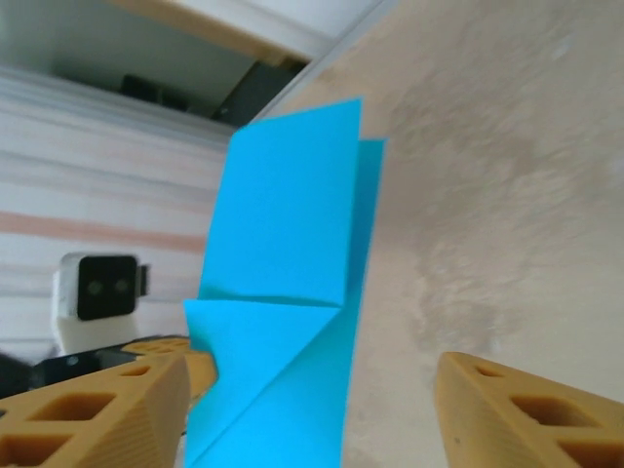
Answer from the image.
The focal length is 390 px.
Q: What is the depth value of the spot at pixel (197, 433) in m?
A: ~0.205 m
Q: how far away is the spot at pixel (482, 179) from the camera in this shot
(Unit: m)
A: ~0.308 m
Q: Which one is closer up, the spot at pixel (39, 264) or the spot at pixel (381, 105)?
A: The spot at pixel (381, 105)
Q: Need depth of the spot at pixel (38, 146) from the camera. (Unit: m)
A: ~0.667 m
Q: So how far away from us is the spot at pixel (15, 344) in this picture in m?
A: ~0.621 m
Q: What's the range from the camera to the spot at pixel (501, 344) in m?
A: ~0.277 m
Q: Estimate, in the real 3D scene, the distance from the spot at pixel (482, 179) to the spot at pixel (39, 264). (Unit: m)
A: ~0.697 m
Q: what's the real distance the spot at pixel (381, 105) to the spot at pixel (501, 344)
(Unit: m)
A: ~0.279 m
